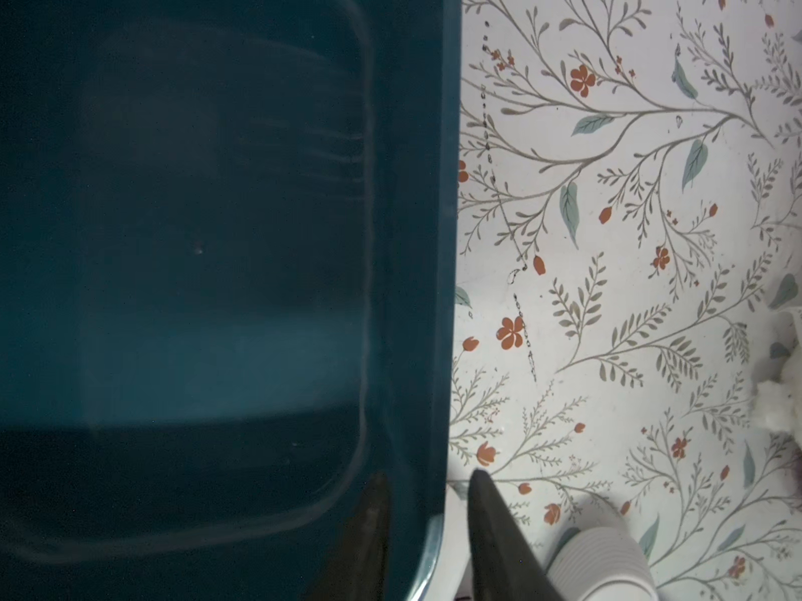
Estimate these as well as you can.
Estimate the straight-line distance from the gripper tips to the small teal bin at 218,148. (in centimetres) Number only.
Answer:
13.7
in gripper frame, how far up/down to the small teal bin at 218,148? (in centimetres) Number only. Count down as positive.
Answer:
-7.8
